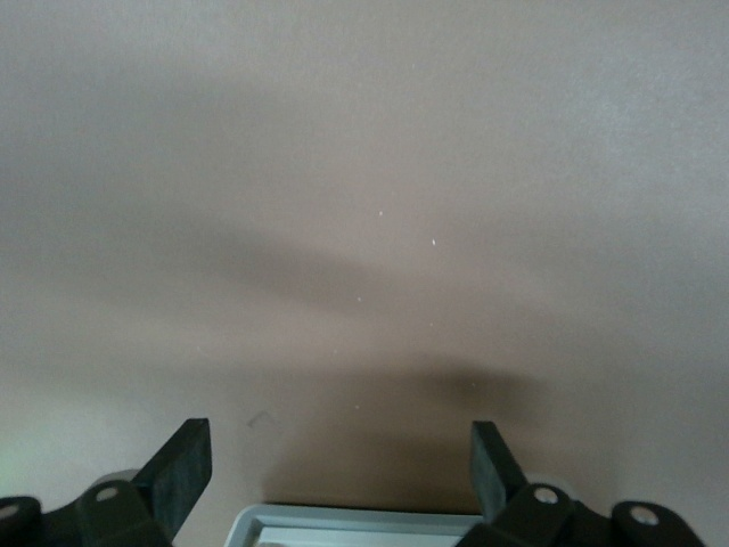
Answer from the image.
### Is the spot at pixel (x=545, y=60) farther from the camera than the spot at pixel (x=415, y=271)?
nope

### Is the spot at pixel (x=27, y=228) farther from the camera than the spot at pixel (x=686, y=109)?
yep

### Is the spot at pixel (x=668, y=235) farther from the camera than the spot at pixel (x=595, y=414)?
nope

